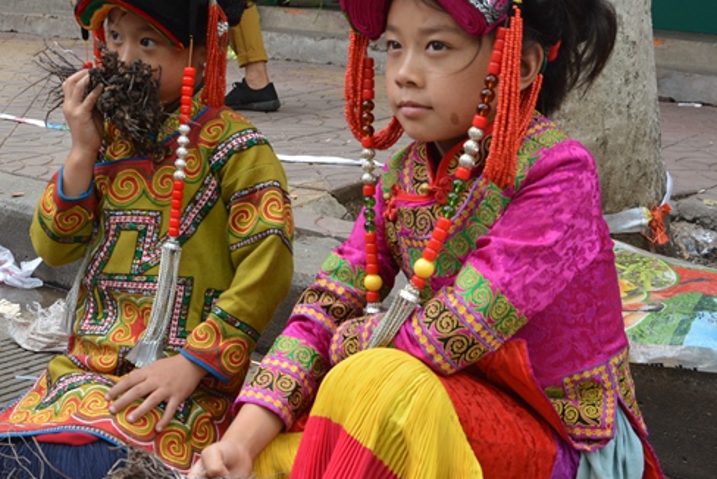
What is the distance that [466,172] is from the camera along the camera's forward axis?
1.86 meters

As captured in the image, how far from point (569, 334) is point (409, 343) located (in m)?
0.28

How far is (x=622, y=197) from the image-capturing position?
387cm

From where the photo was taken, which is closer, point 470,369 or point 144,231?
point 470,369

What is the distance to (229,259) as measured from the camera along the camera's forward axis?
7.66ft

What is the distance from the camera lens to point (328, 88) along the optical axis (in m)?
7.24

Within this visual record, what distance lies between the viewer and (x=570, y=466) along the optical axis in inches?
78.3

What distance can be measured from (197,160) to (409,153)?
0.46 m

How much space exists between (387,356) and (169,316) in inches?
24.9

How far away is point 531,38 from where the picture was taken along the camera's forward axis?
195 cm

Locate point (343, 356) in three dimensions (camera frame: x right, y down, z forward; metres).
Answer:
(-0.03, 0.21, 2.05)

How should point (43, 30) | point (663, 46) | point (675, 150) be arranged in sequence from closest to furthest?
1. point (675, 150)
2. point (663, 46)
3. point (43, 30)

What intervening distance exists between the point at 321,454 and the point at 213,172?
73 centimetres

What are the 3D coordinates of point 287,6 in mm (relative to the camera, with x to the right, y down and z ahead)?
(-588, -1920, 9492)

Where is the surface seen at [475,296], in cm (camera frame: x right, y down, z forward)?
(18, 9, 184)

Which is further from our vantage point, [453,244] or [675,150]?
[675,150]

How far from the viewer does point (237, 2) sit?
2.40 m

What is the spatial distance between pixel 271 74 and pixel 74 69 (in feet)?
17.8

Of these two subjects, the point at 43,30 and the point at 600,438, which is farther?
the point at 43,30

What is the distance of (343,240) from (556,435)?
169 cm

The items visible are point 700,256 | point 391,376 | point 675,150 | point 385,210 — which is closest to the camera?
point 391,376

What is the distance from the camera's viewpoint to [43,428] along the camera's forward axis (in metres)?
2.15

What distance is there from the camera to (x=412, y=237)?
2.07 m
